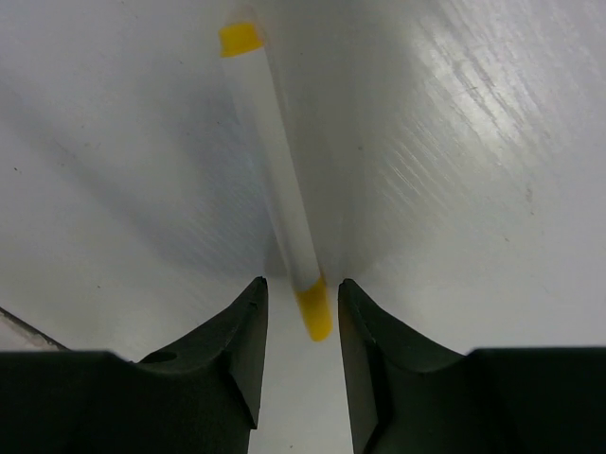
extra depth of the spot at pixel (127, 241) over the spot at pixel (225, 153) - 28 mm
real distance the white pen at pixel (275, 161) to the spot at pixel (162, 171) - 43 mm
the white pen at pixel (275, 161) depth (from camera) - 123 mm
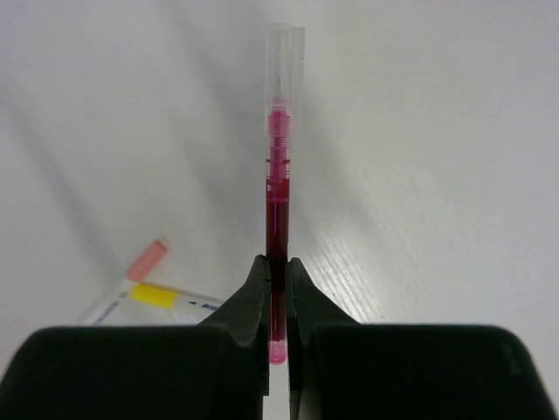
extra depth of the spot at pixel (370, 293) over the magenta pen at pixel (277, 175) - 109 mm
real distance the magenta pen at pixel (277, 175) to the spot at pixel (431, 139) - 142 mm
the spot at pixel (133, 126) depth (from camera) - 228 mm
